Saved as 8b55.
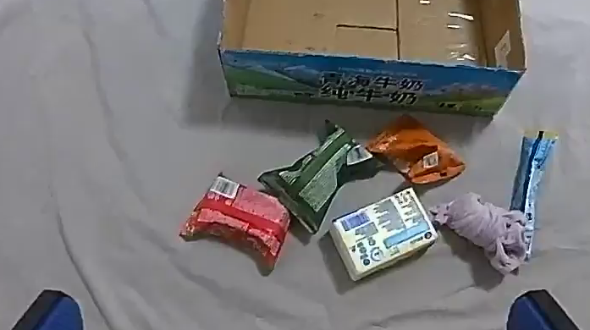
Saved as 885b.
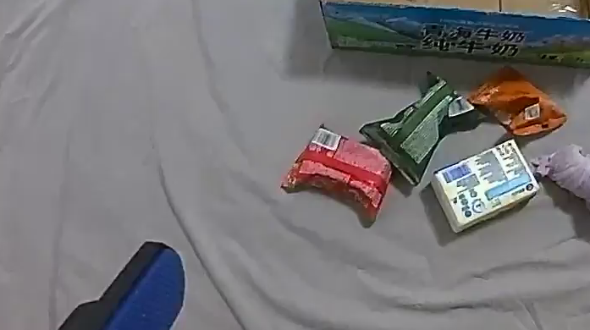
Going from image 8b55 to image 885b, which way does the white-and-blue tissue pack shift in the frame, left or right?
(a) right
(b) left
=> a
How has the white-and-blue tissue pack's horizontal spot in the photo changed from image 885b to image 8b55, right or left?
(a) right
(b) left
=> b
